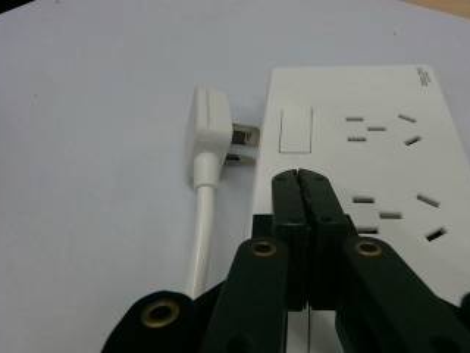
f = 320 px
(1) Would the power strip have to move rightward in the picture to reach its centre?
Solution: no
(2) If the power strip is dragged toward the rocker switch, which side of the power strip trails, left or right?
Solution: right
